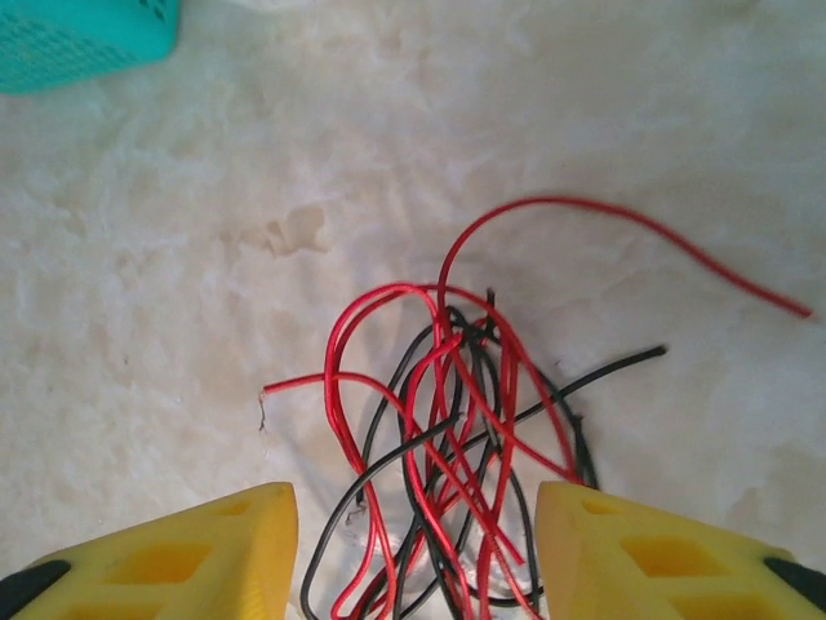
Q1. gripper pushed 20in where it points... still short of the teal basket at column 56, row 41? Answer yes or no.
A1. No.

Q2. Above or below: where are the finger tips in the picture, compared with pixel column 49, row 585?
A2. Above.

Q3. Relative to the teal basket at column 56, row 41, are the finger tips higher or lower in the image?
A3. Lower.

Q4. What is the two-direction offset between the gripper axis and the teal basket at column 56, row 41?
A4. Left 20.7cm, up 8.8cm.

